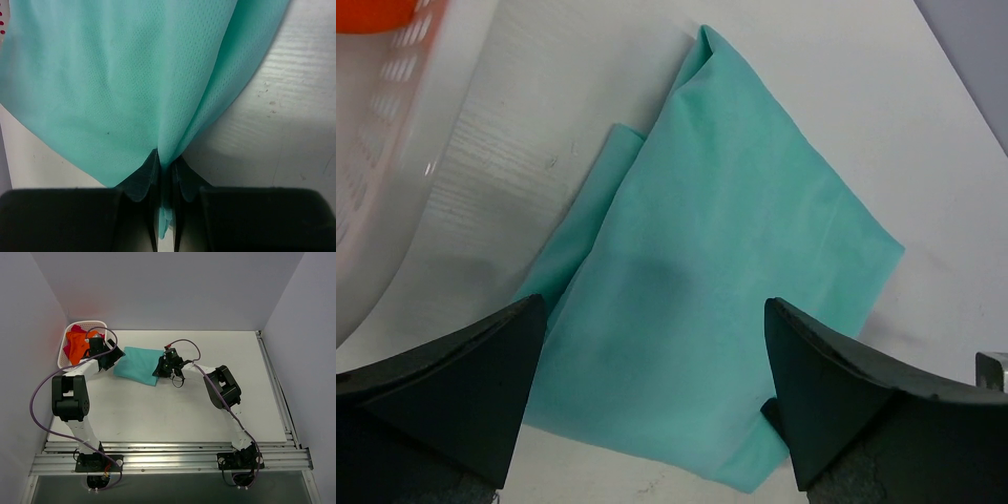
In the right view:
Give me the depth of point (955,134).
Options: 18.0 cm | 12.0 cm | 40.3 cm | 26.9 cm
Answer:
40.3 cm
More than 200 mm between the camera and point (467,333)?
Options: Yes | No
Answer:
No
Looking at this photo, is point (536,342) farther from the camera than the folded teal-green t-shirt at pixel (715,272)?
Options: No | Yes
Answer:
No
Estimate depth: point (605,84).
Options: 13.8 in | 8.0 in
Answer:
8.0 in
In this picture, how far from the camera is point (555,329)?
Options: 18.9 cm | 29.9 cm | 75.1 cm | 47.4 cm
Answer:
18.9 cm
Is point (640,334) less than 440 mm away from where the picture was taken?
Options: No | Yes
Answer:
Yes
